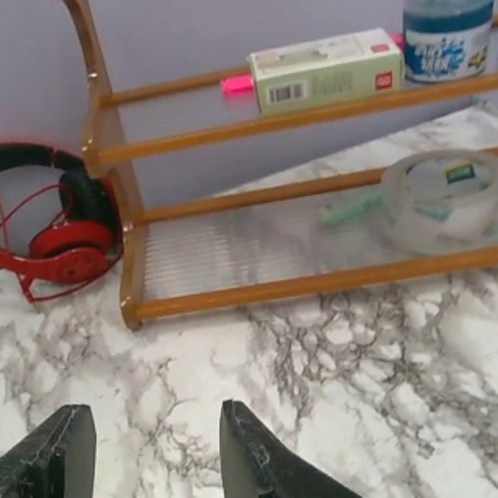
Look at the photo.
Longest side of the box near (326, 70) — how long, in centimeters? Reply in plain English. Lengthwise, the box near (326, 70) comes in at around 11.2cm.
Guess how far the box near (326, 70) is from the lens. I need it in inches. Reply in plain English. The camera is separated from the box near (326, 70) by 18.4in.
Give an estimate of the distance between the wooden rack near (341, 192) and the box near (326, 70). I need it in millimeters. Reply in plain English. The Euclidean distance from the wooden rack near (341, 192) to the box near (326, 70) measures 201mm.
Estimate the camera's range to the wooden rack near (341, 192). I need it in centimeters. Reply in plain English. The range from the camera to the wooden rack near (341, 192) is 65.3cm.
